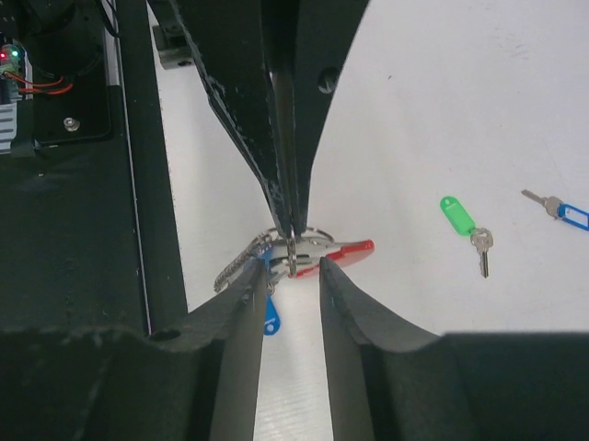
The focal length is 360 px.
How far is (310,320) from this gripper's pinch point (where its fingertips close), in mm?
197

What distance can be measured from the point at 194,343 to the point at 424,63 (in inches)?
18.89

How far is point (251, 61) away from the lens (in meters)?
0.107

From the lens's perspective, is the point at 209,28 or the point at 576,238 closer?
the point at 209,28

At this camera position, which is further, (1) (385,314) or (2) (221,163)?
(2) (221,163)

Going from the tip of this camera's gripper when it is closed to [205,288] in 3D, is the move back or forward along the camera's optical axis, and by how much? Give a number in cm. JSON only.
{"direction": "forward", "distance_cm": 17.9}

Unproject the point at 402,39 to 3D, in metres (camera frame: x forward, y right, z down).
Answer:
(0.457, 0.137, -0.238)

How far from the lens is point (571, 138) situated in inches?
17.53

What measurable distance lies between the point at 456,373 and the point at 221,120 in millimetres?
123

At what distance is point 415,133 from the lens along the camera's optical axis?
415 mm

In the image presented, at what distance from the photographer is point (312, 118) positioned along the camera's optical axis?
131 mm

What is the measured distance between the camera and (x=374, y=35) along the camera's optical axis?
0.453 metres

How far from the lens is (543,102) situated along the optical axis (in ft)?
1.500

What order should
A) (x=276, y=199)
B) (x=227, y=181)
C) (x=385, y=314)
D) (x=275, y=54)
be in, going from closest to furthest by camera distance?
1. (x=385, y=314)
2. (x=275, y=54)
3. (x=276, y=199)
4. (x=227, y=181)

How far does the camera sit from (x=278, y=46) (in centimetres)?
10.9

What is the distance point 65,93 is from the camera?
359 mm

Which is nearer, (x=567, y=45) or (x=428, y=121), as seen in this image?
(x=428, y=121)

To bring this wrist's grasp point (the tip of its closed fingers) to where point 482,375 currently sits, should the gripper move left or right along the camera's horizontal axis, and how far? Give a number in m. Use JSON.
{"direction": "right", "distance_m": 0.018}

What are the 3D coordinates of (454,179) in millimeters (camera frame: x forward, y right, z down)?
(403, 179, -52)

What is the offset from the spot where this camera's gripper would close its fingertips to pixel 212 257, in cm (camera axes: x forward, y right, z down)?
(18.9, -7.7, 1.3)

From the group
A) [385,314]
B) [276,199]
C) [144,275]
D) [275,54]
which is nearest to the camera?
[385,314]

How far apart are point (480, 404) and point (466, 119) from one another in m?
0.467

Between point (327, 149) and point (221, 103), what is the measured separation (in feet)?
0.929

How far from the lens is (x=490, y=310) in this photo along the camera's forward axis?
36.1 centimetres

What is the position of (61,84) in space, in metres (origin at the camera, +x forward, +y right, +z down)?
(0.361, -0.238, -0.144)

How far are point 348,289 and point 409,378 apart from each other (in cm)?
6.5

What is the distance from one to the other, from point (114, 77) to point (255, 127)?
33.1 cm
